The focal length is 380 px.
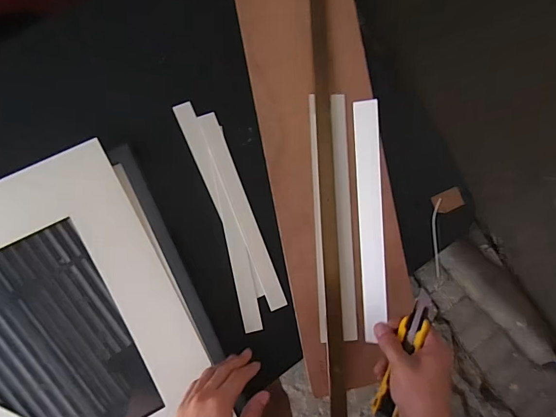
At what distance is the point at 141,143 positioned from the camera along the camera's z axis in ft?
1.889

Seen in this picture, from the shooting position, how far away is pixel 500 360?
1395 millimetres

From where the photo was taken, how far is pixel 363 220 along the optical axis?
47.0 cm

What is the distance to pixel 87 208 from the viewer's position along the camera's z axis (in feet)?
1.729

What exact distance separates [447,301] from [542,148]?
695mm

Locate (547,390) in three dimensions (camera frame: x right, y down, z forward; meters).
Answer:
(0.962, 0.649, 1.371)

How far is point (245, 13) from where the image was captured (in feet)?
1.877

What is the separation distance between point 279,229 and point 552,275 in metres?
1.508

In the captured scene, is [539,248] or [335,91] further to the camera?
[539,248]

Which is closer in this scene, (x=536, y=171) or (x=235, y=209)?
(x=235, y=209)

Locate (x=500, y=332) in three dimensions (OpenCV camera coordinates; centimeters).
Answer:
(80.1, 44.9, 138.8)

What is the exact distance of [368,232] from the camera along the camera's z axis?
0.469 metres

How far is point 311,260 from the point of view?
561 millimetres

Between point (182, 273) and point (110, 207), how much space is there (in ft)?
0.451

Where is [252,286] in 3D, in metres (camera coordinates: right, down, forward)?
(-0.036, 0.112, 0.550)

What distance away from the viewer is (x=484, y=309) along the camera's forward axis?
138.4cm

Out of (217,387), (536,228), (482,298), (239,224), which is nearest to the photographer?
(217,387)

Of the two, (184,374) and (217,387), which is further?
(184,374)

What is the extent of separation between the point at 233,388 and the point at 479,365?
4.280 feet

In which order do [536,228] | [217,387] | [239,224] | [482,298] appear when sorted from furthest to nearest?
1. [536,228]
2. [482,298]
3. [239,224]
4. [217,387]

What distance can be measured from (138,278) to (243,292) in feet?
0.517

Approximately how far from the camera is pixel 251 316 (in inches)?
21.51

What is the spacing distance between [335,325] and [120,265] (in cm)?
32.2
